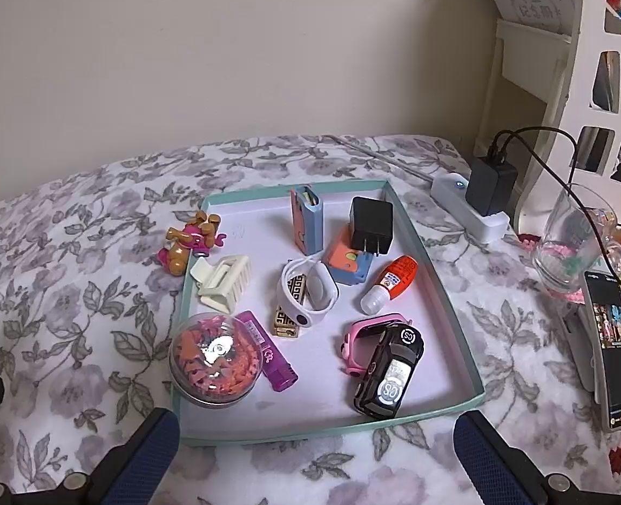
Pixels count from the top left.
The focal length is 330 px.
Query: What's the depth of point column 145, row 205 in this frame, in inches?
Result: about 17.3 inches
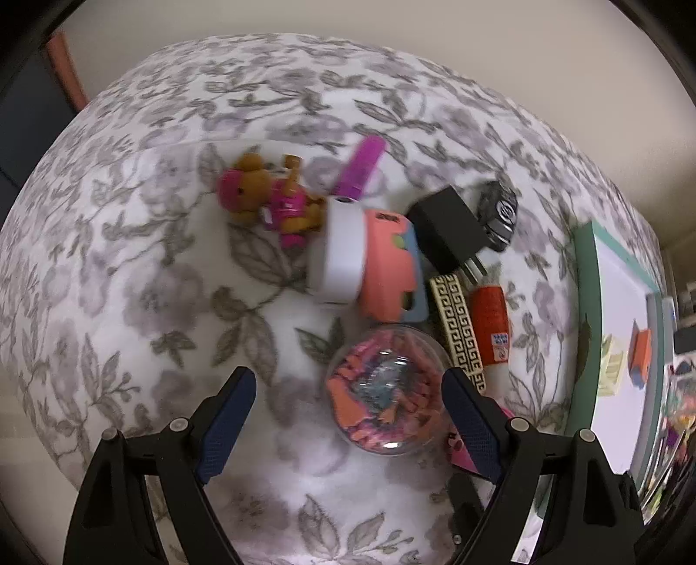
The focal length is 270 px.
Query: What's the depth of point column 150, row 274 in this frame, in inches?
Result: about 6.1 inches
